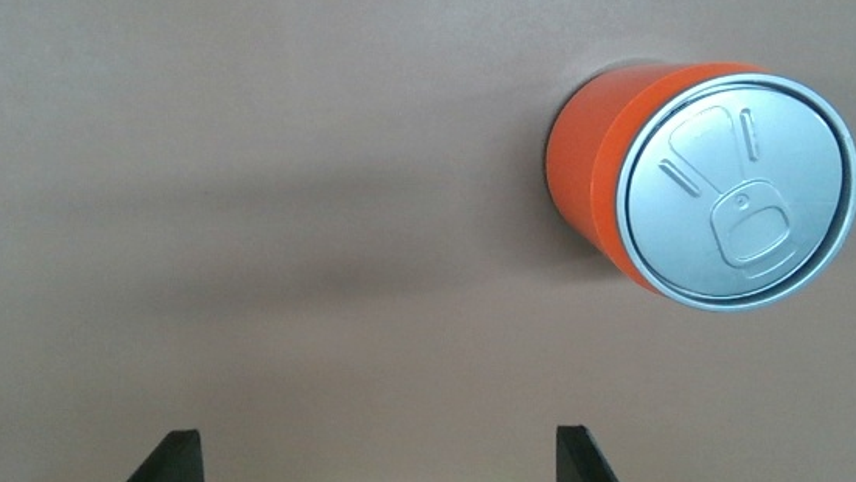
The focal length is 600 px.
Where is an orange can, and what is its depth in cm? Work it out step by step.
Location: (707, 176)
Endpoints: (702, 64), (702, 308)
Apparent span = 308 - 64 = 244 px
Real span ~ 17.2 cm
Distance from the camera = focal length * real span / apparent span = 600 * 17.2 / 244 = 42.3 cm
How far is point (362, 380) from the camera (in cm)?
66.6
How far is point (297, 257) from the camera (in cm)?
63.3
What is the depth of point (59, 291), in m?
0.646
